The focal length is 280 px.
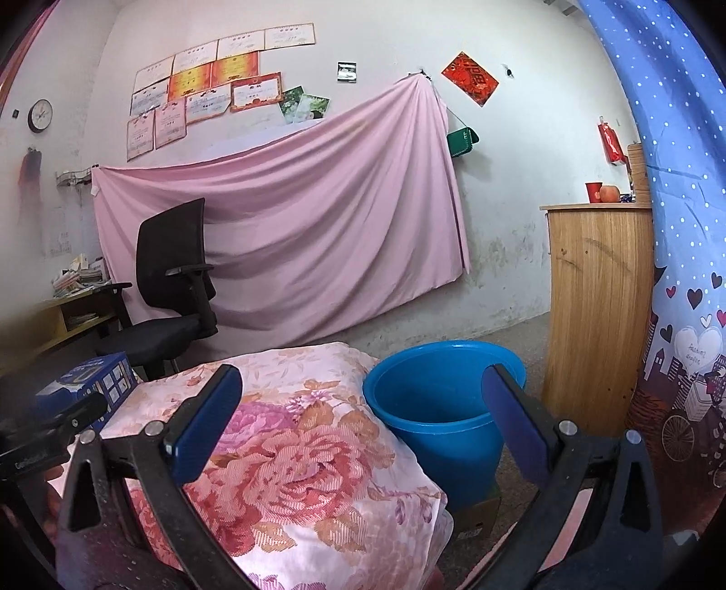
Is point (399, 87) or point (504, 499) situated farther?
point (399, 87)

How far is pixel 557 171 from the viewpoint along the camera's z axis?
1.483 m

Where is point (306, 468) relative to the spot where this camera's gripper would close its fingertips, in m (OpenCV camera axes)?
(-0.047, 0.125, 0.081)

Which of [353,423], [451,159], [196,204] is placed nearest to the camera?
[353,423]

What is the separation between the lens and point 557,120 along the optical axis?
143.0 centimetres

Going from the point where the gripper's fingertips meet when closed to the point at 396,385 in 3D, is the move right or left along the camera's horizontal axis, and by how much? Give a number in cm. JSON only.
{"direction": "right", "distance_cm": 7.2}

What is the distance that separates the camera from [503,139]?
1.379m

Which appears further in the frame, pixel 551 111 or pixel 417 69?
pixel 551 111

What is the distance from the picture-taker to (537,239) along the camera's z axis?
1523 millimetres

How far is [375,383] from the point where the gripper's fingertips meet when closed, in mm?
358

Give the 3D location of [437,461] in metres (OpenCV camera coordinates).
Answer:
(0.112, 0.244, 0.328)

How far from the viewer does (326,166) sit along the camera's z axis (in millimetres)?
1208

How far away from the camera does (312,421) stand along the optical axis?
29.5cm

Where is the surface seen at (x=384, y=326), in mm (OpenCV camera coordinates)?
(137, 198, 1430)

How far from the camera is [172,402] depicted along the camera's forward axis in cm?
34.7

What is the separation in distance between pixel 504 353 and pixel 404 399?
217 millimetres

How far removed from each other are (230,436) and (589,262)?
0.884 metres

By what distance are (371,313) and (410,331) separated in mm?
273

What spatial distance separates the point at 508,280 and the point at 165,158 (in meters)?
2.075

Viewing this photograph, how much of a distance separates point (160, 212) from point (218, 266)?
0.435 m

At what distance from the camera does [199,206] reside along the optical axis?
101.4cm

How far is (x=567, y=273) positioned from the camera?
0.663 metres

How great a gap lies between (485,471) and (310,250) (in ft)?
3.644

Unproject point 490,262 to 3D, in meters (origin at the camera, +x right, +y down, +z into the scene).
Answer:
(0.765, -0.151, 1.482)

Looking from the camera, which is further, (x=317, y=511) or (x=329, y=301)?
(x=329, y=301)

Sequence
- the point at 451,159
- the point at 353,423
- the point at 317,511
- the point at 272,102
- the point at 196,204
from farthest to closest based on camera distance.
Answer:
the point at 451,159 > the point at 272,102 > the point at 196,204 > the point at 353,423 > the point at 317,511

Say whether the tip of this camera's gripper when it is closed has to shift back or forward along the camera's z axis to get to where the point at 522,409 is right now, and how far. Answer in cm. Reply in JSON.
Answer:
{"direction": "back", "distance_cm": 5.6}
